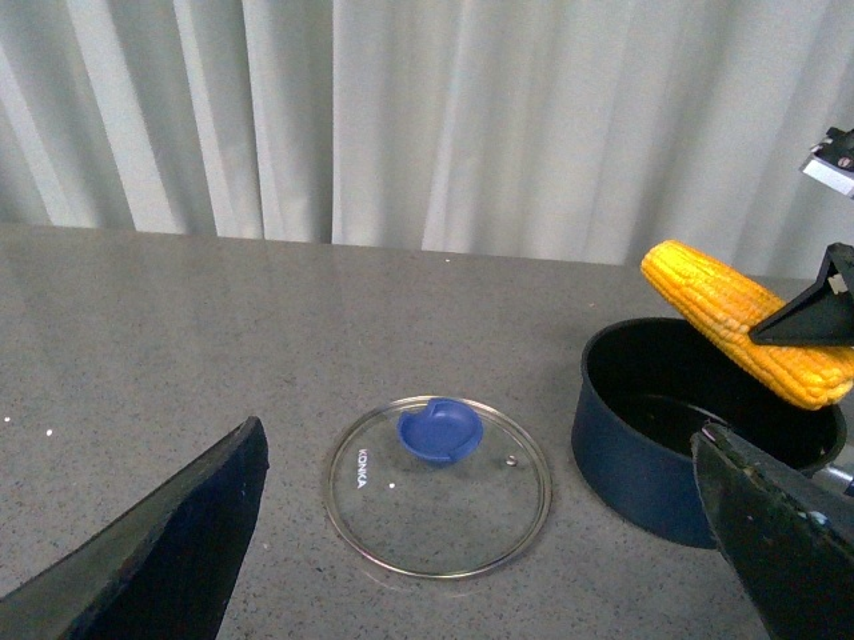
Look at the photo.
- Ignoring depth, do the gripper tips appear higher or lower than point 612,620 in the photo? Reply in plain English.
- In the photo, the gripper tips appear higher than point 612,620.
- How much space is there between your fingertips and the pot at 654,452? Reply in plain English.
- The gap from the gripper tips to the pot at 654,452 is around 264mm.
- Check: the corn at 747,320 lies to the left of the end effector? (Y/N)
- N
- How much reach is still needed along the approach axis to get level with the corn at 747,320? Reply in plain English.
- Only counting the approach direction, the corn at 747,320 is forward of the fingertip plane by 221mm.
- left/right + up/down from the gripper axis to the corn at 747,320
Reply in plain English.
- The in-plane displacement from the gripper axis to the corn at 747,320 amounts to 201mm to the right and 98mm down.
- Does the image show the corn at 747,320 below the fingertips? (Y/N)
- N.
